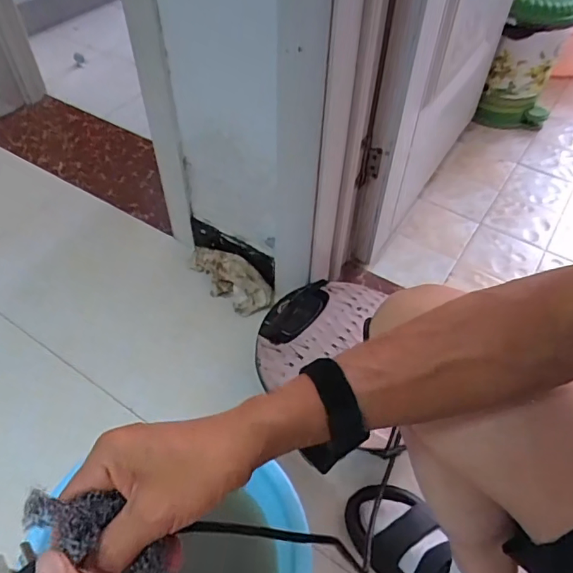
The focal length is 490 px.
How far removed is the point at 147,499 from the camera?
0.29 meters

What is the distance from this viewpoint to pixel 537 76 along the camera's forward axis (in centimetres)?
136.1

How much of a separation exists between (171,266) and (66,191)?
390 mm

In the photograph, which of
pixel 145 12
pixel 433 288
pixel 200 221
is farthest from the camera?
pixel 200 221

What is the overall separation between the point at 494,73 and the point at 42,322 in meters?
1.28

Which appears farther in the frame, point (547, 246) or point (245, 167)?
point (547, 246)

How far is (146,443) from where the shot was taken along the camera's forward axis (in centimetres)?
29.9

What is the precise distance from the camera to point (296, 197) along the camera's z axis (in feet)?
2.49

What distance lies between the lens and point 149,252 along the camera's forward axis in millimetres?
1041

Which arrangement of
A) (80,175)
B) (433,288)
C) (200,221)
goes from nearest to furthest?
(433,288)
(200,221)
(80,175)

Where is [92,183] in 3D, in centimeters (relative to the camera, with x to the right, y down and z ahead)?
(-47.6, -25.4, 121.3)

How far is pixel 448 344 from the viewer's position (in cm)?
31.8

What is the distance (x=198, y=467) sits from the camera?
0.29 meters

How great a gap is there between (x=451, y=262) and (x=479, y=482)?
28.43 inches

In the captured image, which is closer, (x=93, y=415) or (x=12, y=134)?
(x=93, y=415)

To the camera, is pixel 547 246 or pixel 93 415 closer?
pixel 93 415

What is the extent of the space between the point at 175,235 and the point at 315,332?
437mm

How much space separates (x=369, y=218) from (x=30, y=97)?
3.388 feet

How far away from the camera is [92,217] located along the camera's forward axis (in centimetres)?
111.6

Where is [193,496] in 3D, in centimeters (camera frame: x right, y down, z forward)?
(-5.4, 12.2, 28.8)

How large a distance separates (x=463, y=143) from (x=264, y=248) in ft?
2.43

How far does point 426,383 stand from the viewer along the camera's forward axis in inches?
12.54

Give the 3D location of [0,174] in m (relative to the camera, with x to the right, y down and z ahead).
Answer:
(-0.740, -0.290, 1.277)
